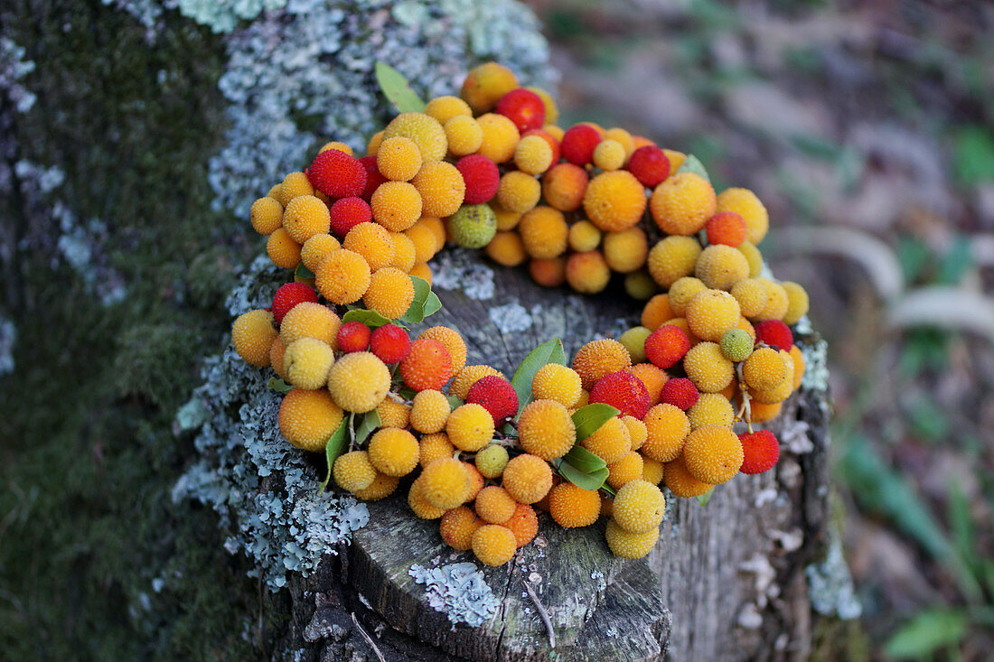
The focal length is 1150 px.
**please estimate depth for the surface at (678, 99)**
Roughly 99.4 cm.

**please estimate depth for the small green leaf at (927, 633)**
Roughly 70.9 cm.

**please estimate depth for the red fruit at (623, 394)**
Roughly 41.1 cm.

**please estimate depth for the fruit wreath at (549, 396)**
Roughly 40.7 cm.

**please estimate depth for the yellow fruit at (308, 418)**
Roughly 38.9 cm.

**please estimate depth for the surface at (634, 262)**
Roughly 48.9 cm.

